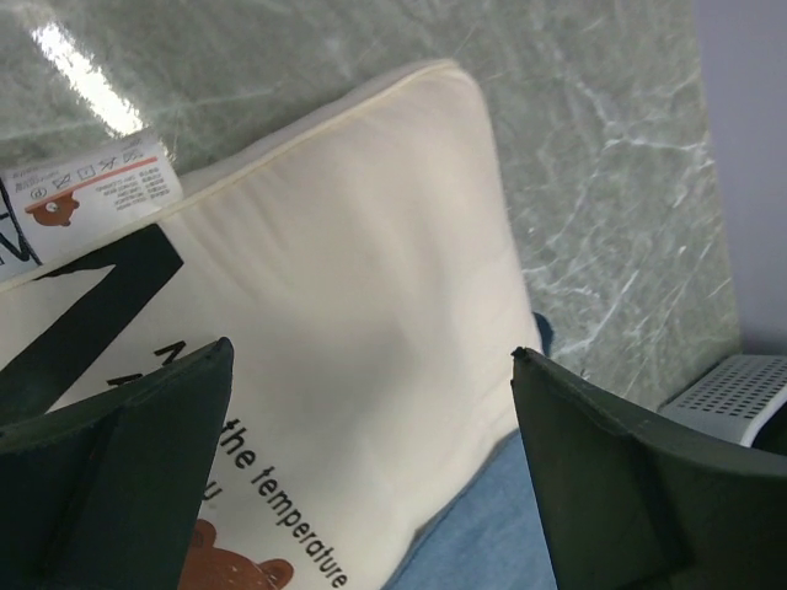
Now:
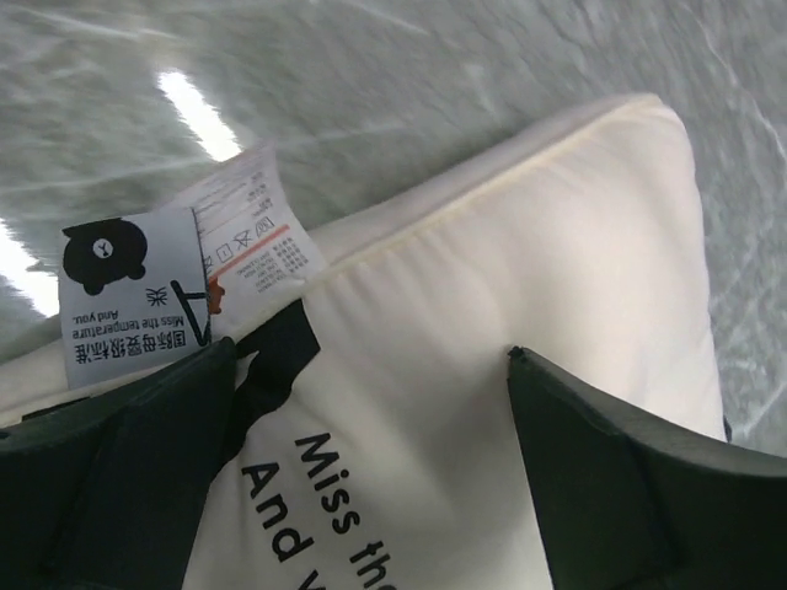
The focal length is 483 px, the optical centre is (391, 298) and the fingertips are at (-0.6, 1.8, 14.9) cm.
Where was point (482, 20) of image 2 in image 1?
[338, 1]
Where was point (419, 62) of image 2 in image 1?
[285, 37]
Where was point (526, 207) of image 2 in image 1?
[345, 148]
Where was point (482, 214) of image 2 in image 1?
[309, 154]
